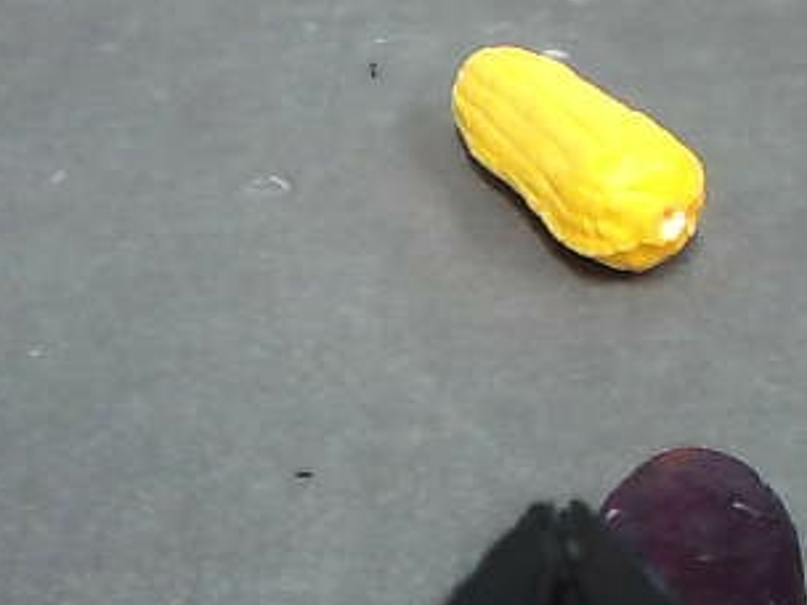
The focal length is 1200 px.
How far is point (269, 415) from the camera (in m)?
0.32
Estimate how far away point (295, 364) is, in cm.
33.9
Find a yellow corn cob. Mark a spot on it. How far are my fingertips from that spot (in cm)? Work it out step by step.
Where the fingertips would meet: at (565, 588), depth ~ 12.3 cm
Yellow corn cob: at (577, 155), depth ~ 36.4 cm
Forward = object depth - fingertip depth = 36.4 - 12.3 = 24.1 cm
Right of the fingertips ~ 0.6 cm
Down from the fingertips ~ -7.3 cm
Total distance = sqrt(forward**2 + right**2 + down**2) = sqrt(24.1**2 + 0.6**2 + (-7.3)**2) = 25.2 cm
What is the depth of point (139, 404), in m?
0.33
